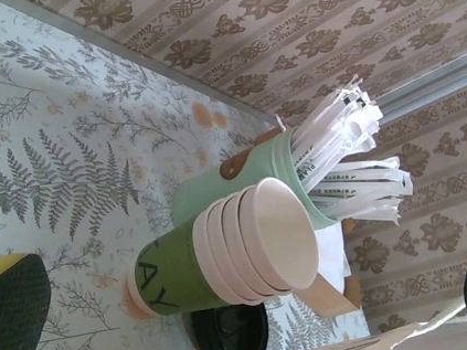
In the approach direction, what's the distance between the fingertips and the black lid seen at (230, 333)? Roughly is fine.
22 cm
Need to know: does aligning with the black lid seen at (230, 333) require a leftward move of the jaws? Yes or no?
Yes
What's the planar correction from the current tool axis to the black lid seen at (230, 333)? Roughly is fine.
2 cm to the left, 31 cm down
